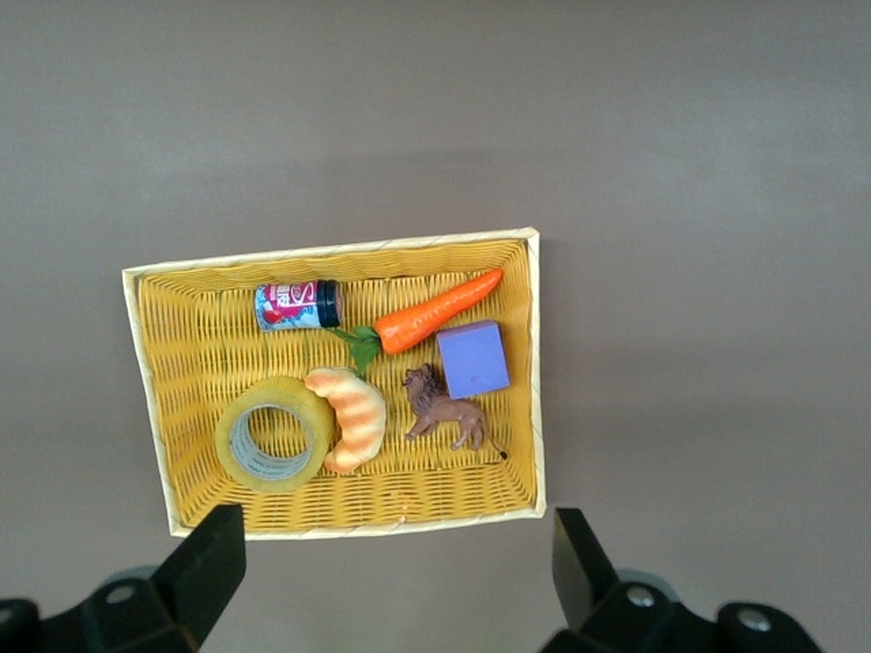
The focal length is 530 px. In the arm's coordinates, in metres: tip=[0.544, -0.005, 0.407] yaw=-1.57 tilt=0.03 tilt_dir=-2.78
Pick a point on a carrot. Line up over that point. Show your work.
Carrot: at (406, 327)
Spot straight below the gripper: (419, 334)
Offset right in the image ≈ -0.014 m
Offset up in the image ≈ 0.007 m
Image right, in the arm's axes = (cos(yaw), sin(yaw)) = (cos(-1.57), sin(-1.57)) = (0.001, -1.000)
Image up, in the arm's axes = (-sin(yaw), cos(yaw)) = (1.000, 0.001)
Move = offset right × image right + offset up × image up = -0.014 × (0.001, -1.000) + 0.007 × (1.000, 0.001) = (0.007, 0.014) m
Goal = tip + move = (0.544, -0.005) + (0.007, 0.014) = (0.551, 0.009) m
Length of the move = √(0.007² + 0.014²) = 0.016 m
Lined up to begin with (within 0.02 m)? 0.016 < 0.02, so yes
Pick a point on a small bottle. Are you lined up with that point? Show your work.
Small bottle: at (309, 305)
Spot straight below the gripper: (419, 334)
Offset right in the image ≈ -0.106 m
Offset up in the image ≈ 0.031 m
Image right, in the arm's axes = (cos(yaw), sin(yaw)) = (cos(-1.57), sin(-1.57)) = (0.001, -1.000)
Image up, in the arm's axes = (-sin(yaw), cos(yaw)) = (1.000, 0.001)
Move = offset right × image right + offset up × image up = -0.106 × (0.001, -1.000) + 0.031 × (1.000, 0.001) = (0.031, 0.106) m
Goal = tip + move = (0.544, -0.005) + (0.031, 0.106) = (0.575, 0.101) m
Length of the move = √(0.031² + 0.106²) = 0.110 m
Lined up (within 0.02 m)? 0.110 ≥ 0.02, so no
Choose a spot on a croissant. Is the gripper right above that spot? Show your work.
Croissant: at (361, 408)
Spot straight below the gripper: (419, 334)
Offset right in the image ≈ -0.061 m
Offset up in the image ≈ -0.076 m
Image right, in the arm's axes = (cos(yaw), sin(yaw)) = (cos(-1.57), sin(-1.57)) = (0.001, -1.000)
Image up, in the arm's axes = (-sin(yaw), cos(yaw)) = (1.000, 0.001)
Move = offset right × image right + offset up × image up = -0.061 × (0.001, -1.000) + (-0.076) × (1.000, 0.001) = (-0.076, 0.061) m
Goal = tip + move = (0.544, -0.005) + (-0.076, 0.061) = (0.468, 0.056) m
Length of the move = √((-0.076)² + 0.061²) = 0.097 m
Lined up (within 0.02 m)? 0.097 ≥ 0.02, so no
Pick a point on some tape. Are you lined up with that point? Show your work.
Tape: at (264, 472)
Spot straight below the gripper: (419, 334)
Offset right in the image ≈ -0.163 m
Offset up in the image ≈ -0.143 m
Image right, in the arm's axes = (cos(yaw), sin(yaw)) = (cos(-1.57), sin(-1.57)) = (0.001, -1.000)
Image up, in the arm's axes = (-sin(yaw), cos(yaw)) = (1.000, 0.001)
Move = offset right × image right + offset up × image up = -0.163 × (0.001, -1.000) + (-0.143) × (1.000, 0.001) = (-0.143, 0.163) m
Goal = tip + move = (0.544, -0.005) + (-0.143, 0.163) = (0.401, 0.158) m
Length of the move = √((-0.143)² + 0.163²) = 0.217 m
Lined up (within 0.02 m)? 0.217 ≥ 0.02, so no
